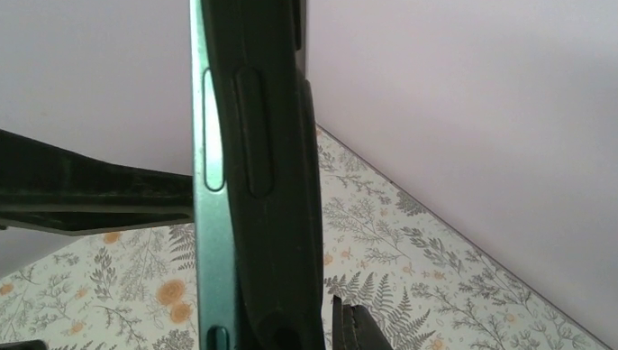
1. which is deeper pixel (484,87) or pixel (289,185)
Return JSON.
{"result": "pixel (484,87)"}
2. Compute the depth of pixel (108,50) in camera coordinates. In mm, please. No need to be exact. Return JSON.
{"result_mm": 588}
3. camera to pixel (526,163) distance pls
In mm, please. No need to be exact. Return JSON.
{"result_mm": 401}
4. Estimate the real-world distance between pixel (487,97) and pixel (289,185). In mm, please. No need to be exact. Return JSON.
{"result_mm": 410}
